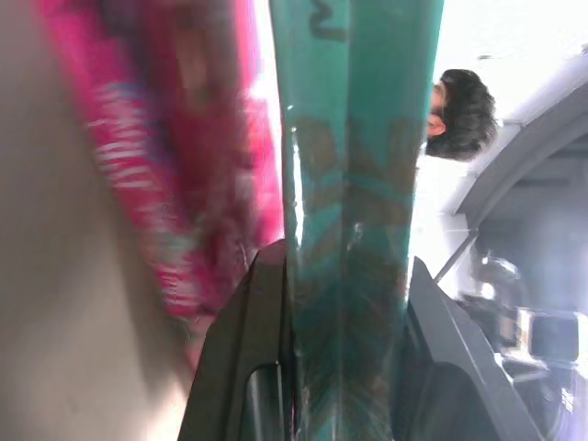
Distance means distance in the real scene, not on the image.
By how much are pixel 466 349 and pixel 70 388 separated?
0.320ft

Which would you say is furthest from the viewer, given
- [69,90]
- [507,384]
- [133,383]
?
[133,383]

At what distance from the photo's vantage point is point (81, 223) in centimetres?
9.6

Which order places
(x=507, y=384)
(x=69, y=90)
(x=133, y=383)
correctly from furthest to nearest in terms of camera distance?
1. (x=133, y=383)
2. (x=69, y=90)
3. (x=507, y=384)

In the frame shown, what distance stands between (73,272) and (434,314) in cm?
8.8

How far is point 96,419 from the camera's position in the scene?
0.10 meters

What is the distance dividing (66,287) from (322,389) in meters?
0.07

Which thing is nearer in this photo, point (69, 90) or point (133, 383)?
point (69, 90)

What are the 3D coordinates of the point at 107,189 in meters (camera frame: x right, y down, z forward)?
(-0.054, -0.009, 0.104)

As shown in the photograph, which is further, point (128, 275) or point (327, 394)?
point (128, 275)

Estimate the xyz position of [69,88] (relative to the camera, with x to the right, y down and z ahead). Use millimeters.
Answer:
(-56, -33, 89)

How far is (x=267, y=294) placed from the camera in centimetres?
6.6

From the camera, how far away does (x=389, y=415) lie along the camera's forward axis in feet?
0.21

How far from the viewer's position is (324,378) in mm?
67

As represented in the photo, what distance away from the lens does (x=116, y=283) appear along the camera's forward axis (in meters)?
0.11

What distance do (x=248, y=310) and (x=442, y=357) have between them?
3.3 cm

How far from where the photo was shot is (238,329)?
0.06 meters

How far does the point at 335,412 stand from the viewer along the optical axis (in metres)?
0.07

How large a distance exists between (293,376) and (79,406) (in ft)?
0.24

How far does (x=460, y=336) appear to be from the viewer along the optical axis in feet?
0.20

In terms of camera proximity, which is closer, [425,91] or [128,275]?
[425,91]

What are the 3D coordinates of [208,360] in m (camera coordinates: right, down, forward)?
(-0.014, 0.023, 0.060)
